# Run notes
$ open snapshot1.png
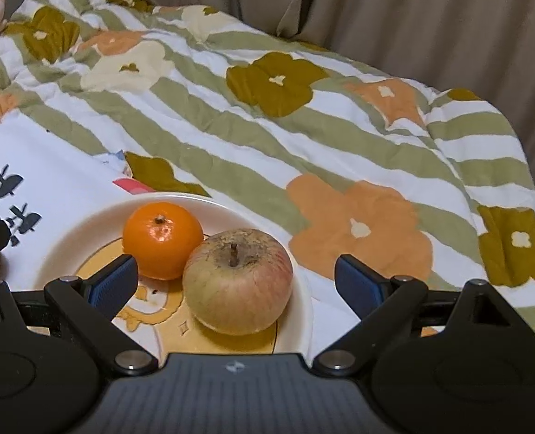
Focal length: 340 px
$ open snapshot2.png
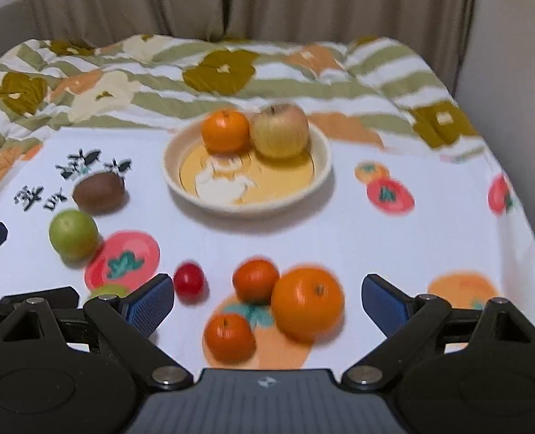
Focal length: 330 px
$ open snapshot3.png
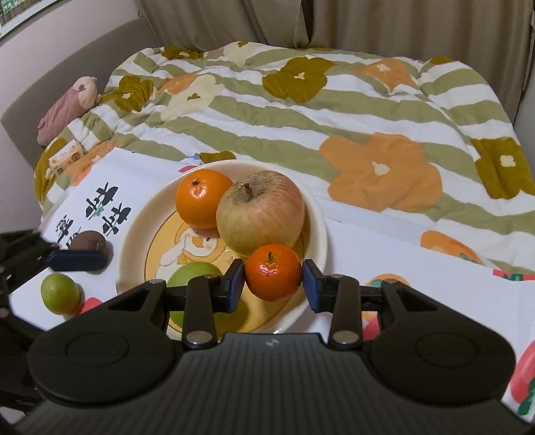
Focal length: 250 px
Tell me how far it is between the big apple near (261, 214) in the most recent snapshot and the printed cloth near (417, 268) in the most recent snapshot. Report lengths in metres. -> 0.148 meters
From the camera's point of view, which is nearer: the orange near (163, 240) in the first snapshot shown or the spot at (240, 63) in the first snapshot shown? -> the orange near (163, 240) in the first snapshot shown
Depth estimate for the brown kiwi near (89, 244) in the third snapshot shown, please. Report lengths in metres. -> 0.231 meters
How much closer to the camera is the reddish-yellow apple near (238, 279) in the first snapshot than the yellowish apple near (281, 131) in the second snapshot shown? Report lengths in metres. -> 0.163 meters
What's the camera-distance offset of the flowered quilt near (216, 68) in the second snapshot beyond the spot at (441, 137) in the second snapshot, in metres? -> 0.242 meters
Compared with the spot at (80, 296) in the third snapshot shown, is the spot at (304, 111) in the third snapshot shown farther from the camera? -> yes
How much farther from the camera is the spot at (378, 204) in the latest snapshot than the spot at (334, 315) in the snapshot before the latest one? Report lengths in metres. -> 0.210 meters
